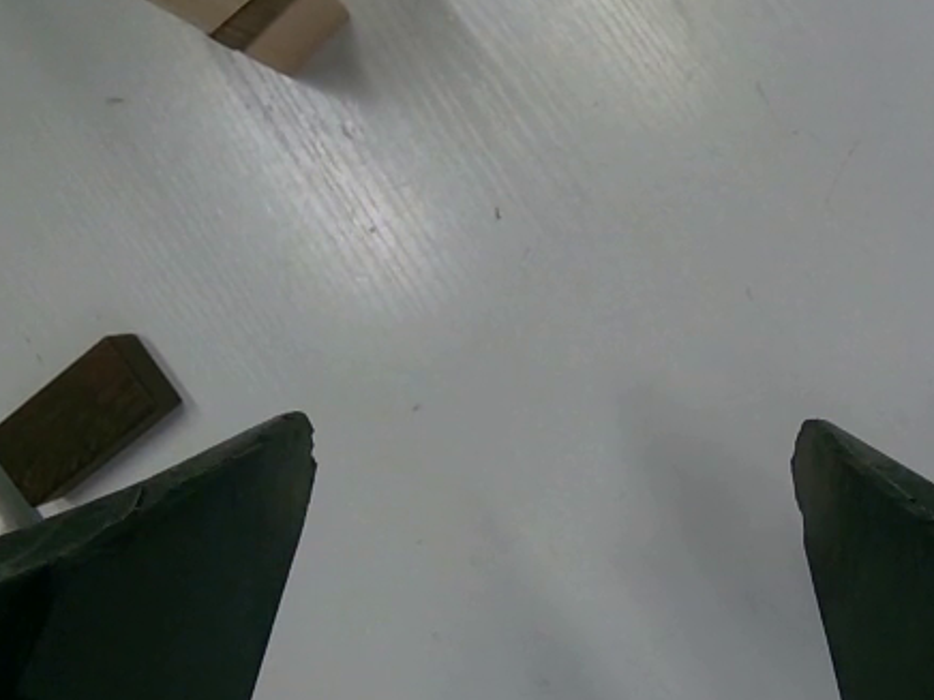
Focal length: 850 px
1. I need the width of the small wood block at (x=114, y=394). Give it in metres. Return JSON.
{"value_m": 0.032}
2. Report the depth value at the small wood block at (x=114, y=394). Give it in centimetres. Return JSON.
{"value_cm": 27.4}
